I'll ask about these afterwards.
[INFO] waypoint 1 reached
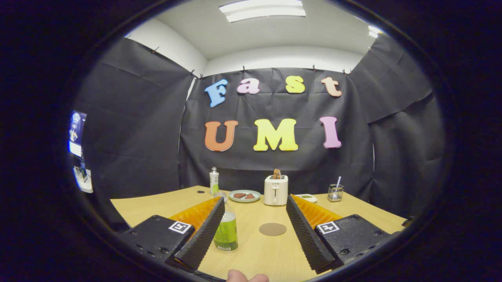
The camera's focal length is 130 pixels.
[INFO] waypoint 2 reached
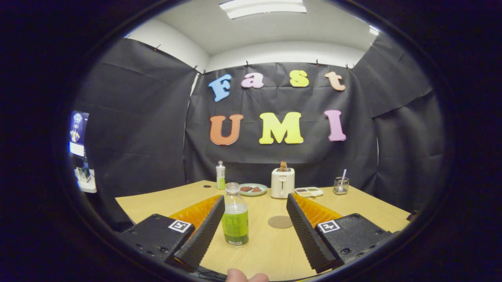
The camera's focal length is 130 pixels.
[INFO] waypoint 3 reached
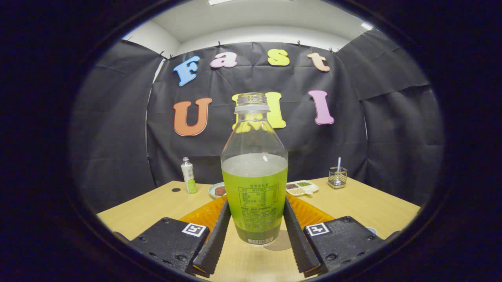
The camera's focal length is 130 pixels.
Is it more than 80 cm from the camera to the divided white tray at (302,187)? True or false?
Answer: false
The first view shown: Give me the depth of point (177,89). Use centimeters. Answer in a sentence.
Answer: Measured from the camera, point (177,89) is 97.4 cm away.
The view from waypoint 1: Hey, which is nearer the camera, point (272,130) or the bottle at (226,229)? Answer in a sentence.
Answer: Comparing point (272,130) with the bottle at (226,229), the nearer to the camera is the bottle at (226,229).
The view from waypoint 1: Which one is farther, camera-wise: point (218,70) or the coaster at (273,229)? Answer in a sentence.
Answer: Of point (218,70) and the coaster at (273,229), the one with the larger depth is point (218,70).
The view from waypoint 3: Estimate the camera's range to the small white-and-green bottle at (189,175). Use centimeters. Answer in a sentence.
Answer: The z-distance from the camera to the small white-and-green bottle at (189,175) is 53.2 cm.
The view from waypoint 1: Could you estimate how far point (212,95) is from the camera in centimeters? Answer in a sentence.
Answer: The camera is separated from point (212,95) by 117.3 cm.
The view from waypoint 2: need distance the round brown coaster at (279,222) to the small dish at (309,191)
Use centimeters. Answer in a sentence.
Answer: As the crow flies, the round brown coaster at (279,222) to the small dish at (309,191) is 36.3 cm.
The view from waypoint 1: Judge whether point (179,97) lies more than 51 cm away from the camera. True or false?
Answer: true
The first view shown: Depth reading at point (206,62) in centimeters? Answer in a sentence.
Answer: From where the picture was taken, point (206,62) is about 162.8 cm away.
